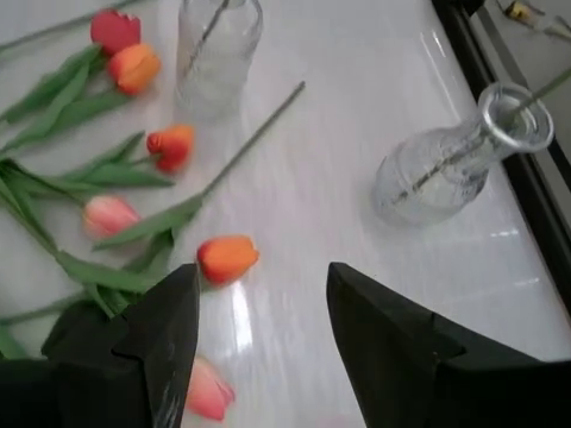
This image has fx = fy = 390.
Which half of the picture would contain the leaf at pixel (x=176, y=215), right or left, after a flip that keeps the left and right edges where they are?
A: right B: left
B
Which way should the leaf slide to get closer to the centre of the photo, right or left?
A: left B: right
B
